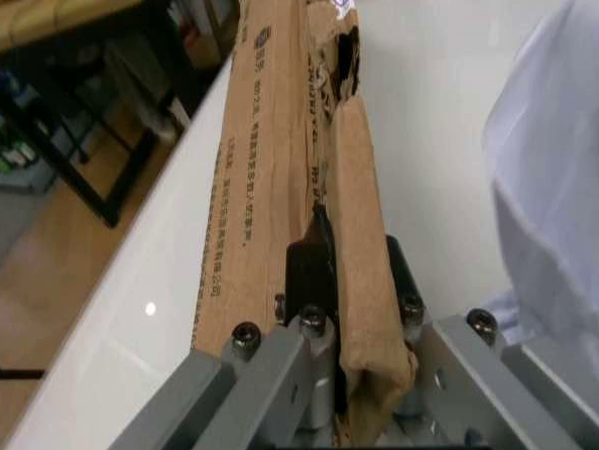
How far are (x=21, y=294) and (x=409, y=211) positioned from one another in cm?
200.1

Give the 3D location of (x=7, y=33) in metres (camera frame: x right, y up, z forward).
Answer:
(-0.813, 0.399, 0.907)

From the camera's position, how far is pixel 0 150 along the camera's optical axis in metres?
2.049

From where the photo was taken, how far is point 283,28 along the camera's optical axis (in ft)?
0.592

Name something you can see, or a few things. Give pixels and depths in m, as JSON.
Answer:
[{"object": "brown paper bag", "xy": [282, 155], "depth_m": 0.149}]

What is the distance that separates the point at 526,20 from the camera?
21.1 centimetres

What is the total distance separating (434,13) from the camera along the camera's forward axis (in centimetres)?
24.9

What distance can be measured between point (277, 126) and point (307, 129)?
0.015 m

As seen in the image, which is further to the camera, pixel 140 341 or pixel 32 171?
pixel 32 171

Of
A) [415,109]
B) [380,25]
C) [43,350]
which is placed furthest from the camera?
[43,350]

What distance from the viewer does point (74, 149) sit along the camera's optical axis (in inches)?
81.59

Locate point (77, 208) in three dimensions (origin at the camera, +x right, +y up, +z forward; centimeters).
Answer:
(-121.0, 6.8, 176.7)

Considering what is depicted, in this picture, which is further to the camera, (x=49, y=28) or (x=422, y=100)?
(x=49, y=28)

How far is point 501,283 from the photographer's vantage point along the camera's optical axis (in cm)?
14.3

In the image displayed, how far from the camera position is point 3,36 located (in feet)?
3.018

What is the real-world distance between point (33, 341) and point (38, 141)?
637 millimetres

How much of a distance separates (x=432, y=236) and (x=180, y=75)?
82.5 cm

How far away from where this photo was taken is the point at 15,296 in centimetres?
157.8
